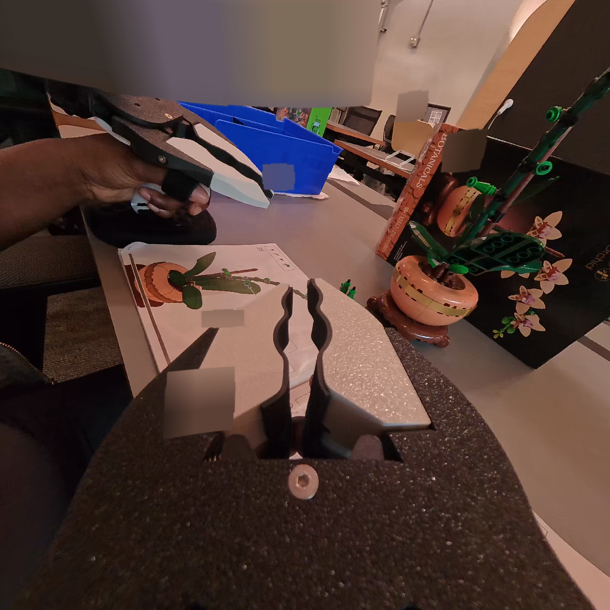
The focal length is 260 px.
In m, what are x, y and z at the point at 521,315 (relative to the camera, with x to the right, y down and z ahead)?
(0.254, 0.013, 0.301)

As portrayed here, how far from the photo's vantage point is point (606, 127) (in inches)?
12.09

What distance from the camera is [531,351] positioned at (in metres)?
0.30

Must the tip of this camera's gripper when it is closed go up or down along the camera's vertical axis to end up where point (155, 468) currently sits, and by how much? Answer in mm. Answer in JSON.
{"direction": "down", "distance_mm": 45}

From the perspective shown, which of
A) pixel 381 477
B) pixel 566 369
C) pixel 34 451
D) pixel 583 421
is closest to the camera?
pixel 381 477

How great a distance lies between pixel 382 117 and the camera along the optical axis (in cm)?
466.6

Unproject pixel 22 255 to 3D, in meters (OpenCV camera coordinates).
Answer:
(-0.299, -0.052, 0.271)

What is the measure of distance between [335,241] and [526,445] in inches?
13.06

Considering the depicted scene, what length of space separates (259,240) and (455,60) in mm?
5460

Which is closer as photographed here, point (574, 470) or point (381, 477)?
point (381, 477)

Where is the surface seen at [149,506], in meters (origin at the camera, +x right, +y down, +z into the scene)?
(-0.028, 0.036, 0.046)

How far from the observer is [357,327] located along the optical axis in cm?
9.4

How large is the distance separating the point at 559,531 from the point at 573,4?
0.59 m

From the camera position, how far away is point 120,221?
0.26 m

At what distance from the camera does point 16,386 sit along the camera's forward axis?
24.3cm

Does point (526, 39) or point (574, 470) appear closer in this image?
point (574, 470)

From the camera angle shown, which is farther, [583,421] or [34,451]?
[583,421]

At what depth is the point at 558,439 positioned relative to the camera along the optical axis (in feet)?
0.75

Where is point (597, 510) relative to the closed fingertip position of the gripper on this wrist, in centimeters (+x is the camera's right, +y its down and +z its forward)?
(21.5, 16.0, 4.3)

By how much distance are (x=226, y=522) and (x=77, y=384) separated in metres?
0.32

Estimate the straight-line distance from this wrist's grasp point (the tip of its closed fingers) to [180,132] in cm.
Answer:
20.6

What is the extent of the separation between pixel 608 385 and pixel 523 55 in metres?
0.47

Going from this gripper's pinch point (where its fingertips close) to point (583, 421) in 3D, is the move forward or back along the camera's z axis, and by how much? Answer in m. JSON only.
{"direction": "forward", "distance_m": 0.115}

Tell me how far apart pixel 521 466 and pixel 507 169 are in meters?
0.29

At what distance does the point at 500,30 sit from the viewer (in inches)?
133.68

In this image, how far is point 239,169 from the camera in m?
0.25

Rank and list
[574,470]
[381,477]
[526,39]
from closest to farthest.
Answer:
[381,477] → [574,470] → [526,39]
